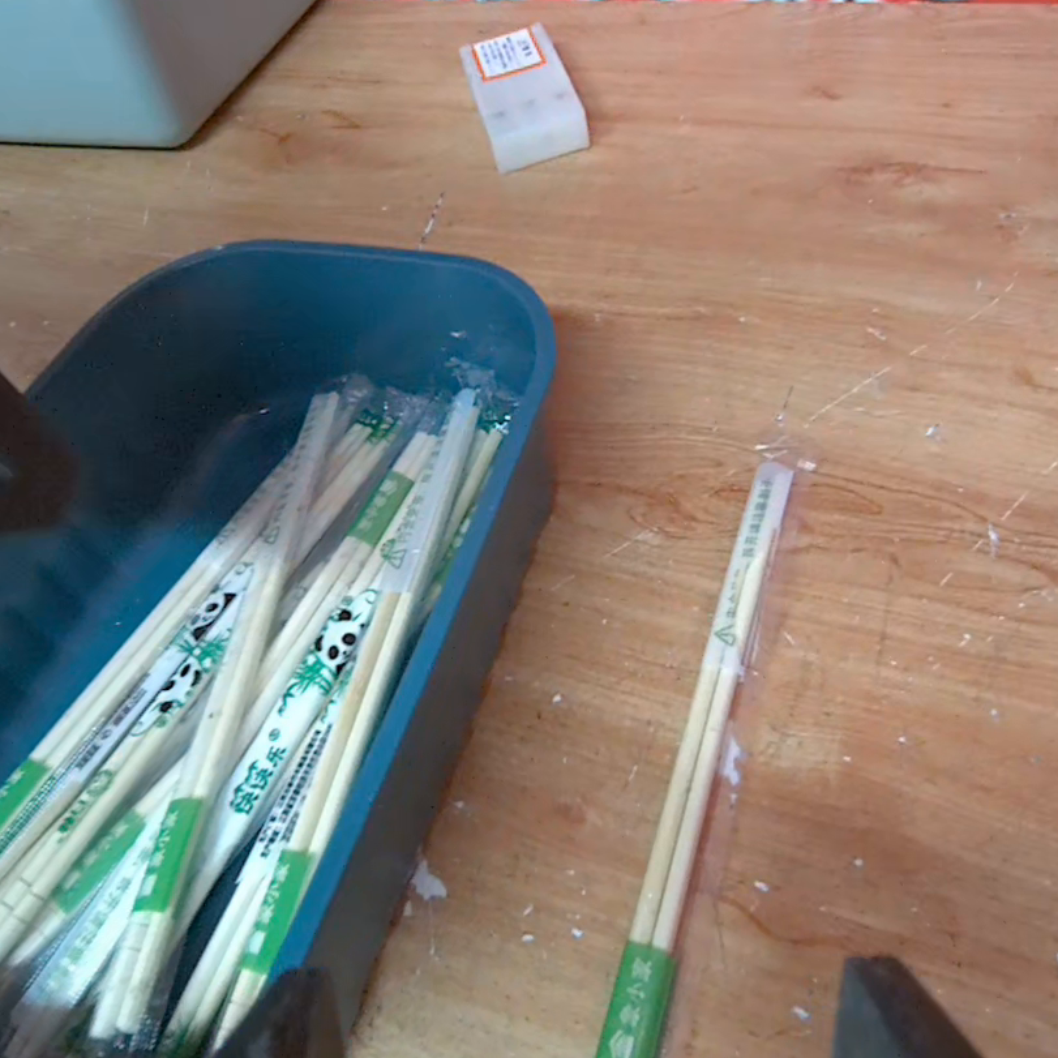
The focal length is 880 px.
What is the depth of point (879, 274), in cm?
35.3
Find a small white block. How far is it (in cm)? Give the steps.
Location: (530, 107)
Opposite edges: (478, 113), (571, 81)
Span in pixels = √((571 − 478)² + (113 − 81)²) = 98 px
Actual span ≈ 4.8 cm
Depth = focal length × actual span / span in pixels = 880 × 4.8 / 98 = 43.1 cm
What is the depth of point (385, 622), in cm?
27.0
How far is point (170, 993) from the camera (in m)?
0.220
